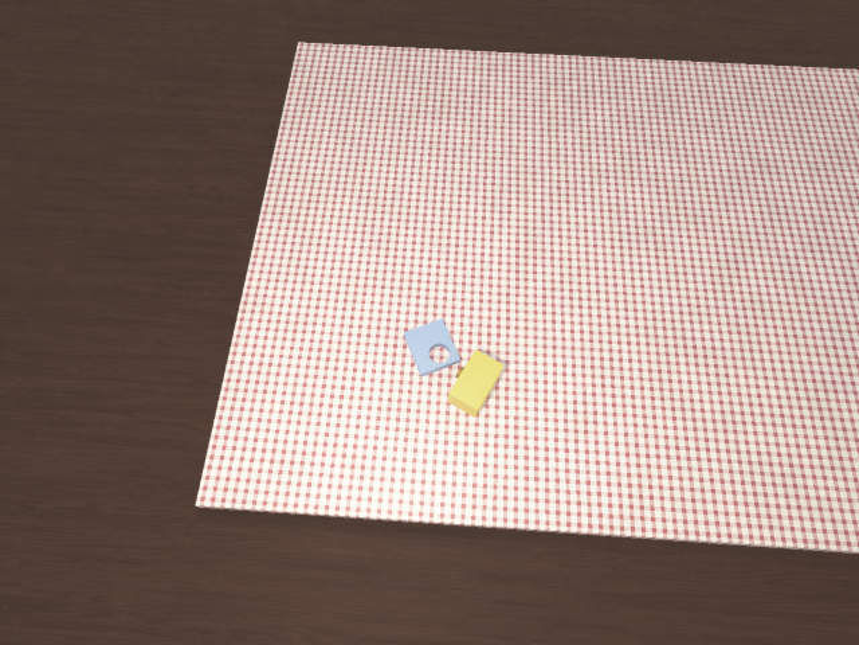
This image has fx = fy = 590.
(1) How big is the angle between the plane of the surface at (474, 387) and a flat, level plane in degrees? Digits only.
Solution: 0
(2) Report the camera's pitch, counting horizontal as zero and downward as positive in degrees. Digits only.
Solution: 66
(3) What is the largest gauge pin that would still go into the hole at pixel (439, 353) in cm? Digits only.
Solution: 3.9
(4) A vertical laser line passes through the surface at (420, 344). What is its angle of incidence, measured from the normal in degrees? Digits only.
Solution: 0
